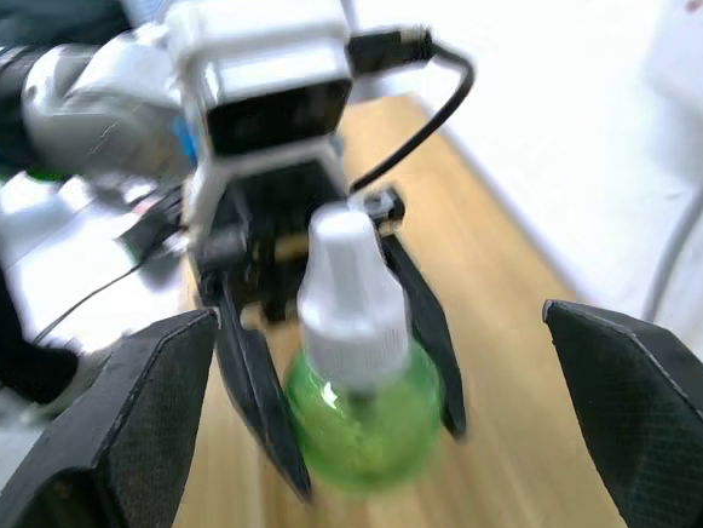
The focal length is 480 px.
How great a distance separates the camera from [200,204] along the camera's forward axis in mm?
170

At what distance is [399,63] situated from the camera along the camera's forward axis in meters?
0.148

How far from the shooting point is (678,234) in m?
0.246

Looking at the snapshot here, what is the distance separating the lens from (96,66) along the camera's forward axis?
22.0 centimetres

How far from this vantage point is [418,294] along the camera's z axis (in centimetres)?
15.7

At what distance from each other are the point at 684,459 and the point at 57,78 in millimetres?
265

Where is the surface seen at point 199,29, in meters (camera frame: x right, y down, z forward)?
(-0.037, -0.056, 0.113)

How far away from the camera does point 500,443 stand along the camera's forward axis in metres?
0.271

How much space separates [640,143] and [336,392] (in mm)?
236

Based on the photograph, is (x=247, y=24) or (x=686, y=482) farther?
(x=247, y=24)

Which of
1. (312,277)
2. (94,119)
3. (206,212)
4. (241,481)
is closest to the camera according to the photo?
(312,277)

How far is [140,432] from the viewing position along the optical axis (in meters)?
0.065

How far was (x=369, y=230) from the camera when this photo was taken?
0.320 ft

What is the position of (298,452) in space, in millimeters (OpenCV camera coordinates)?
(-14, 49, 123)

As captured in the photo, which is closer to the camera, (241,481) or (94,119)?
(94,119)

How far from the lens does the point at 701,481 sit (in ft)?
0.199

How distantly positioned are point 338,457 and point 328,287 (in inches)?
1.92

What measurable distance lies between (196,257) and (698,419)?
0.132m

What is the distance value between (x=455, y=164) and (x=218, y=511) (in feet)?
1.265

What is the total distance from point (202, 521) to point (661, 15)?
0.350 metres

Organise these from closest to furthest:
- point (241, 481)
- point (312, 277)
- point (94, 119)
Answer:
point (312, 277) → point (94, 119) → point (241, 481)

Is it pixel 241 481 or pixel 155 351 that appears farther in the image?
pixel 241 481

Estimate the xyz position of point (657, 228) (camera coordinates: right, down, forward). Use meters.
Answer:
(0.168, -0.020, 0.259)
